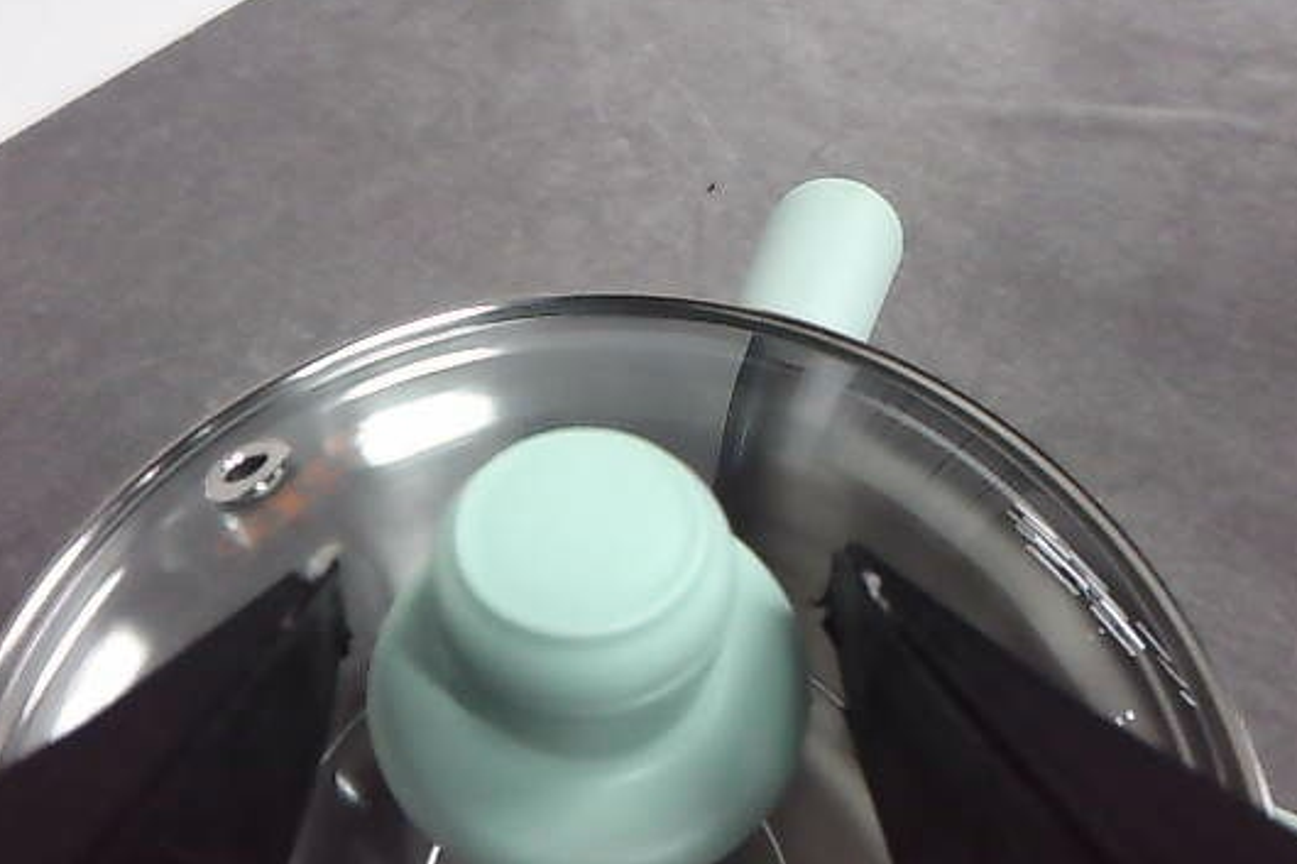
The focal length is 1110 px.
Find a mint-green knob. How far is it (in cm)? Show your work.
Pixel: (593, 688)
Endpoints: (423, 570), (781, 788)
Size in the image = sqrt((781 - 423)^2 + (788 - 570)^2) = 419 px
Real size ≈ 4.3 cm
Distance from the camera = focal length * real size / size in the image = 1110 * 4.3 / 419 = 11.4 cm
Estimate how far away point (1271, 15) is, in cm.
54.5
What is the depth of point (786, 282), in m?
0.23
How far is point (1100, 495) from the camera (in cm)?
34.0
